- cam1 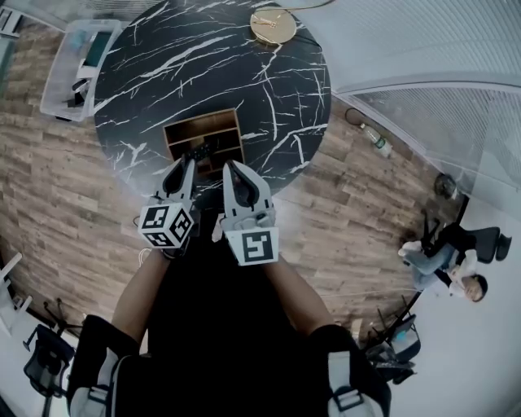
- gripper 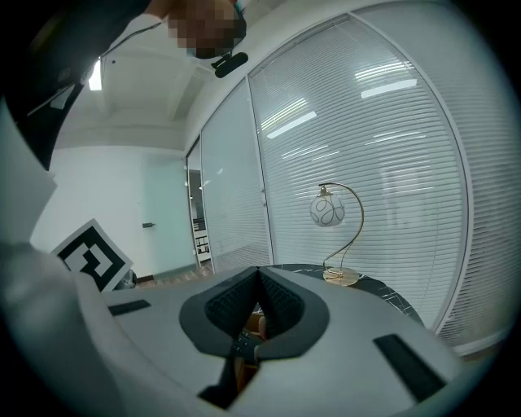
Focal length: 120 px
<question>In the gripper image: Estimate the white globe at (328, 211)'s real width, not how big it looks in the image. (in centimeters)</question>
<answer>12.1 centimeters</answer>
